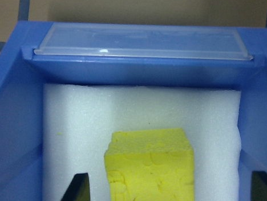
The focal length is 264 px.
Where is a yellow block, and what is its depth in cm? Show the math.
Pixel: (152, 174)
Endpoints: (107, 177), (193, 174)
Apparent size = sqrt((193 - 107)^2 + (177 - 174)^2) = 86 px
Actual size ≈ 5.5 cm
Depth = focal length * actual size / apparent size = 264 * 5.5 / 86 = 16.9 cm
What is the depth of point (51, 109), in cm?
22.4
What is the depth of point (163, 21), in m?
0.255
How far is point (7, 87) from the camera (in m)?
0.172
